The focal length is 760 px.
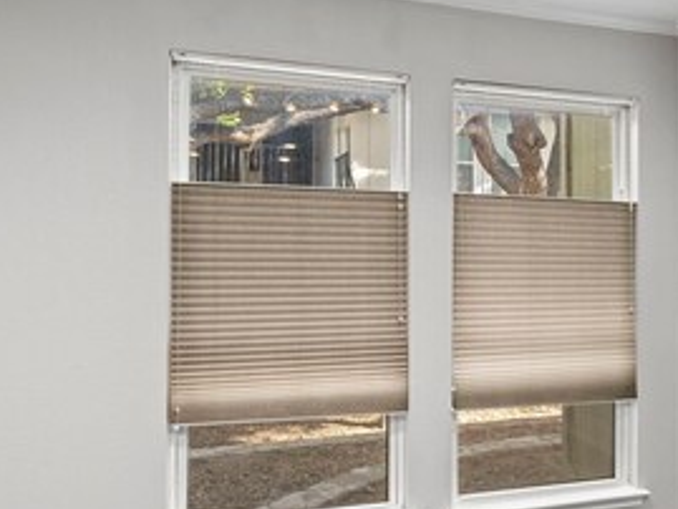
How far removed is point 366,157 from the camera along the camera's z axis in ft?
10.8

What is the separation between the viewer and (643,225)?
3443 millimetres

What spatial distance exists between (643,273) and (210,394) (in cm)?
202

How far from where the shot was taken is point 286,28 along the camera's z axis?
3176 millimetres

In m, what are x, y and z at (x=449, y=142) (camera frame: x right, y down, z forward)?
(0.49, -0.49, 3.27)

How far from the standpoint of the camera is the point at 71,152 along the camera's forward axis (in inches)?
119

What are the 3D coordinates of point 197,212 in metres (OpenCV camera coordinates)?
(-0.51, -0.16, 3.10)

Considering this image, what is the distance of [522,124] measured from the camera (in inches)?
136

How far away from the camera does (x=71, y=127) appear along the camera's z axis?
3032 mm

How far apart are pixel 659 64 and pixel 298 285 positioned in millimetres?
2031

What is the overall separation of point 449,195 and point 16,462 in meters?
1.91

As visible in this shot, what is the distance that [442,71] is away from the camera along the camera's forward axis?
3.28 m

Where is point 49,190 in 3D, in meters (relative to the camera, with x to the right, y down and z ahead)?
(-1.01, -0.23, 3.01)

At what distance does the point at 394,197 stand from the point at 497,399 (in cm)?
100

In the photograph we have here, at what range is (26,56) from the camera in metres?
3.01

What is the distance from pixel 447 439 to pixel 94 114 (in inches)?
74.5

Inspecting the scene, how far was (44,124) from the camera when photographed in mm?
3016

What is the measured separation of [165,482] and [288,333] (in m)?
0.72
